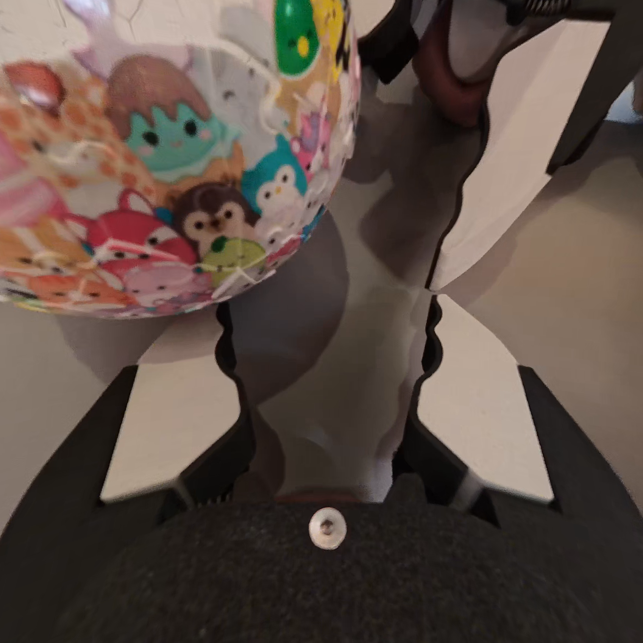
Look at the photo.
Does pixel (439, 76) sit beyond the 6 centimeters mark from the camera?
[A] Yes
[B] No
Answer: A
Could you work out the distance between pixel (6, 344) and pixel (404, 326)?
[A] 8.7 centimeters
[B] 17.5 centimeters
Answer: B
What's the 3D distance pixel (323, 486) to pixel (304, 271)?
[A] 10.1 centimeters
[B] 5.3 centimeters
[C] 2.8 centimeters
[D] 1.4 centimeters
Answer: A
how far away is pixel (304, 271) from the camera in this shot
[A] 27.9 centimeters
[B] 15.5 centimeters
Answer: B
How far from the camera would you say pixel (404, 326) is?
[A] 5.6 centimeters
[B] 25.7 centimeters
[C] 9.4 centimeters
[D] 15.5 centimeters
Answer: D
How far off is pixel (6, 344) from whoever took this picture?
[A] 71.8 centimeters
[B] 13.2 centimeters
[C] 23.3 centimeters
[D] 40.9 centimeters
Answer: B
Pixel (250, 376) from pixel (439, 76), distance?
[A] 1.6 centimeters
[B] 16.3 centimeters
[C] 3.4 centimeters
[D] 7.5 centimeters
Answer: B
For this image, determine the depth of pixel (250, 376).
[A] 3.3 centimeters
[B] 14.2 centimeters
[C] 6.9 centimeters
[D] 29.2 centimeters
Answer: B
